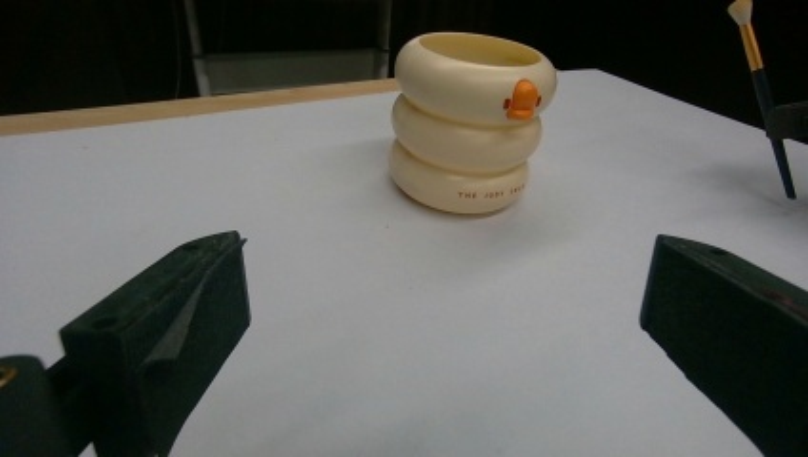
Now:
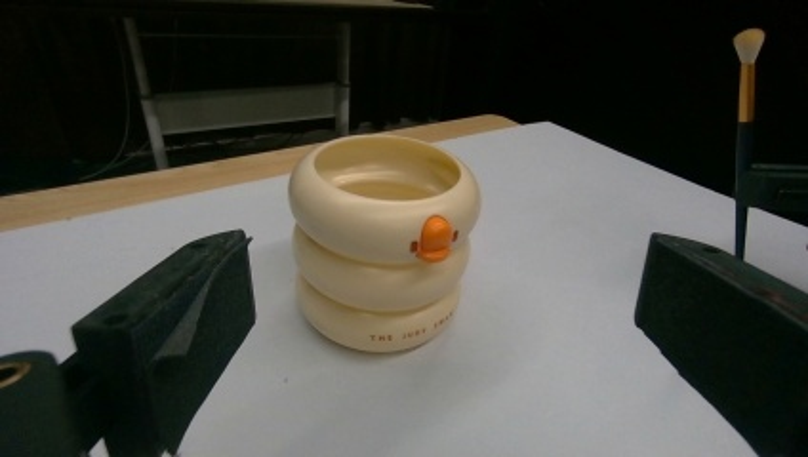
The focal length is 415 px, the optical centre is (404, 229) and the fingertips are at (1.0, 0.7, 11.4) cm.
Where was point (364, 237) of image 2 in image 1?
[465, 95]
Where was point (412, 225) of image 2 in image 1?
[505, 85]
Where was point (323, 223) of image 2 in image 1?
[429, 85]
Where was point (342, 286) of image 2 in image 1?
[437, 147]
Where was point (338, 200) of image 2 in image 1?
[444, 65]
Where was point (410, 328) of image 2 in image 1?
[491, 189]
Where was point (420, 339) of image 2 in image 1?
[496, 204]
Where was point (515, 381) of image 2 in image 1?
[577, 242]
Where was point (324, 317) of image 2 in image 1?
[418, 179]
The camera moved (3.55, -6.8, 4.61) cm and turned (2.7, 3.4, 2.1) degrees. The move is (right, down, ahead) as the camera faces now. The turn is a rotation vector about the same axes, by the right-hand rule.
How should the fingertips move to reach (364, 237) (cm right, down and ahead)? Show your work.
In image 1: (465, 95)
Lens distortion: small
Without the rotation = (465, 95) rotated by (-2.7, -3.4, -2.1) degrees = (435, 115)
Disparity in y = 115 − 237 = -122 px
Pixels from centre = 115 − 229 = -114 px
Depth = (focal length × move down − pixels from centre × move ahead) ÷ disparity = (415 × (-6.8) − (-114) × 4.61) ÷ (-122) = (-2822 − (-525.54)) ÷ (-122) = -2296.46 ÷ (-122) = 18.8 cm
Right of the camera = (x − centre x) × depth ÷ focal length = (364 − 404) × 18.8 ÷ 415 = -1.8 cm
Down from the camera = (y − centre y) × depth ÷ focal length = (237 − 229) × 18.8 ÷ 415 = 0.4 cm
Offset = (right, down, depth) − fingertips = (-1.8, 0.4, 18.8) − (1.0, 0.7, 11.4) = (-2.8, -0.3, 7.4) cm
Is that point where the fingertips would close? no
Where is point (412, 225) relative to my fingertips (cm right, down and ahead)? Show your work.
In image 1: (505, 85)
Lens distortion: small
Without the rotation = (505, 85) rotated by (-2.7, -3.4, -2.1) degrees = (473, 105)
Disparity in y = 105 − 225 = -120 px
Pixels from centre = 105 − 229 = -124 px
Depth = (focal length × move down − pixels from centre × move ahead) ÷ disparity = (415 × (-6.8) − (-124) × 4.61) ÷ (-120) = (-2822 − (-571.64)) ÷ (-120) = -2250.36 ÷ (-120) = 18.8 cm
Right of the camera = (x − centre x) × depth ÷ focal length = (412 − 404) × 18.8 ÷ 415 = 0.4 cm
Down from the camera = (y − centre y) × depth ÷ focal length = (225 − 229) × 18.8 ÷ 415 = -0.2 cm
Offset = (right, down, depth) − fingertips = (0.4, -0.2, 18.8) − (1.0, 0.7, 11.4) = (-0.6, -0.9, 7.4) cm
Is that point where the fingertips would close? no
